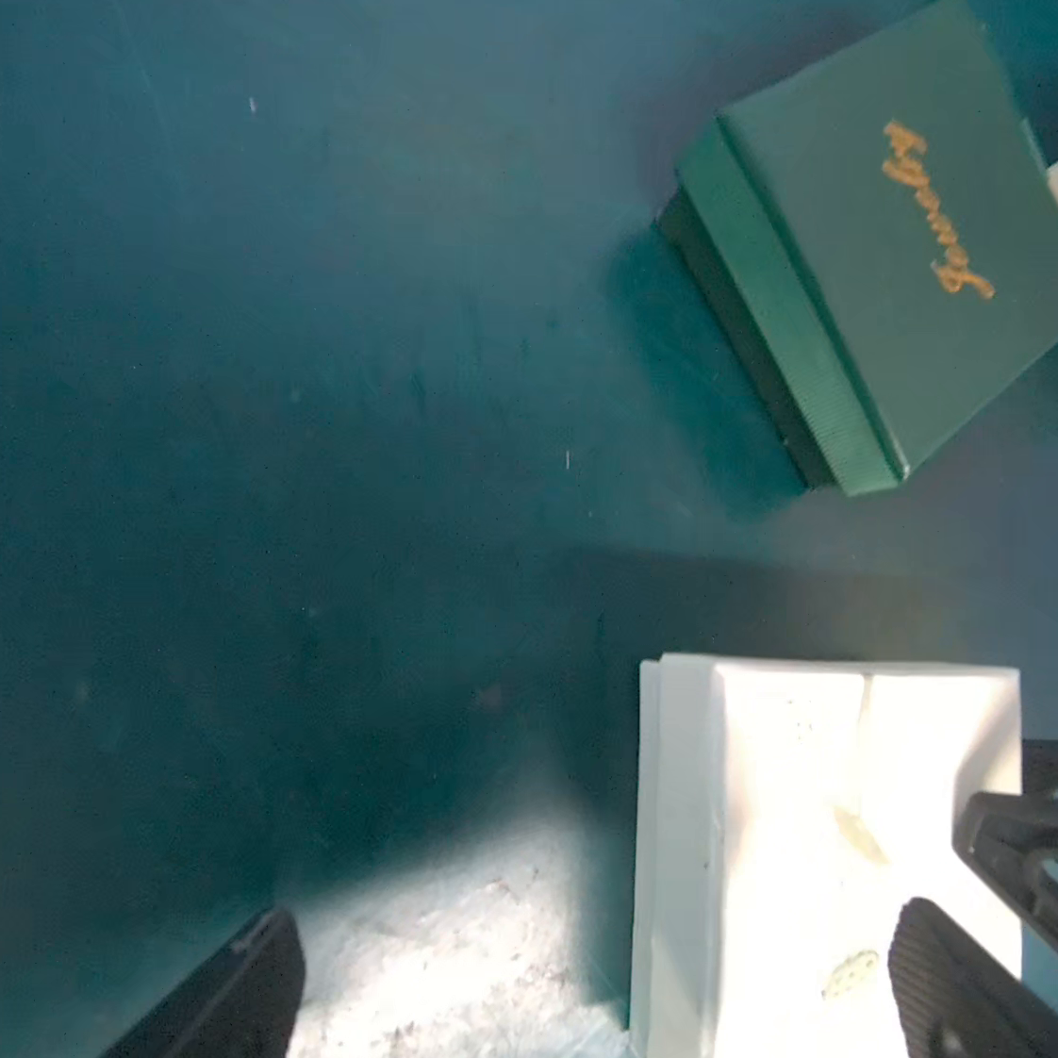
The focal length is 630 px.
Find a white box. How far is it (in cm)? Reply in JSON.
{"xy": [809, 770], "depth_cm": 13.0}
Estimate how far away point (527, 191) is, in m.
0.151
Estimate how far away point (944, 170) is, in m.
0.149
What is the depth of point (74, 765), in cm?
11.6
